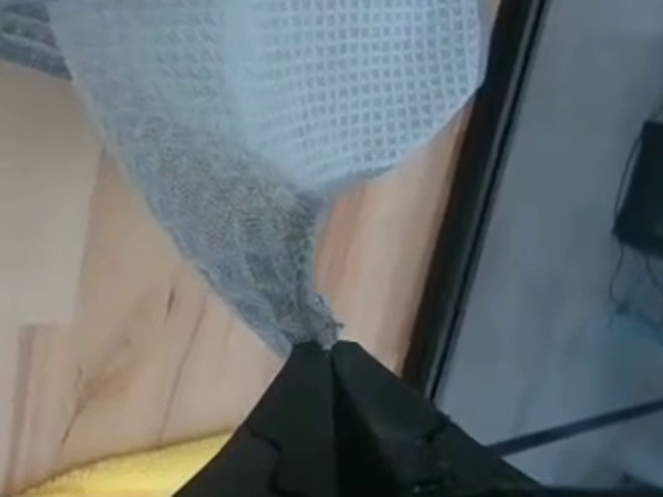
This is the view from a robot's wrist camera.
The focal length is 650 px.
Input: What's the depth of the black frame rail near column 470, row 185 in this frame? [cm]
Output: Its depth is about 39.8 cm.
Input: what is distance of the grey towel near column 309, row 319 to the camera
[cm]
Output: Its depth is about 11.5 cm.
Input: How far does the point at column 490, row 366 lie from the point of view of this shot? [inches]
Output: Its depth is about 88.8 in.
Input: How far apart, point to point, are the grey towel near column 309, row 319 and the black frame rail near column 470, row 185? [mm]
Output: Roughly 300 mm.
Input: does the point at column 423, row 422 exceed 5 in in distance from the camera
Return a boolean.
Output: false
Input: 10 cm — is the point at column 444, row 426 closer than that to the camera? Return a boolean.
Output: true
